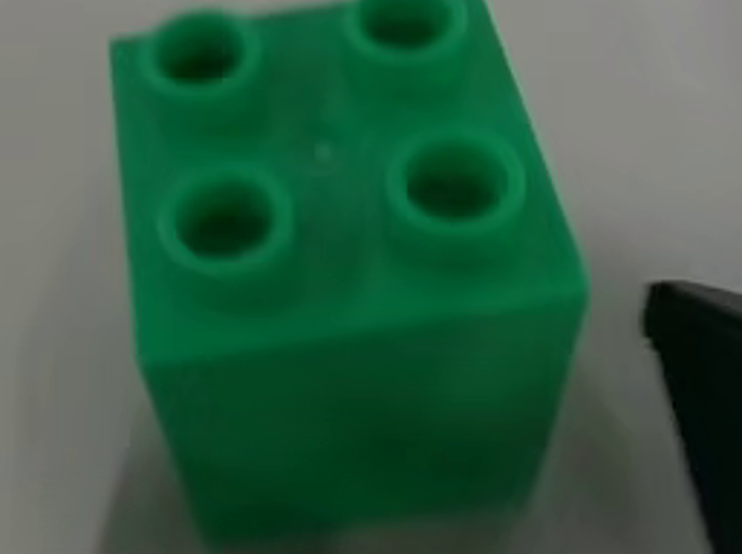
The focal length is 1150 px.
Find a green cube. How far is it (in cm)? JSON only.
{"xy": [339, 261], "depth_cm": 8.4}
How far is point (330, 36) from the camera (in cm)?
9.8
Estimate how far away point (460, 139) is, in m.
0.084
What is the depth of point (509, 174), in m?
0.081
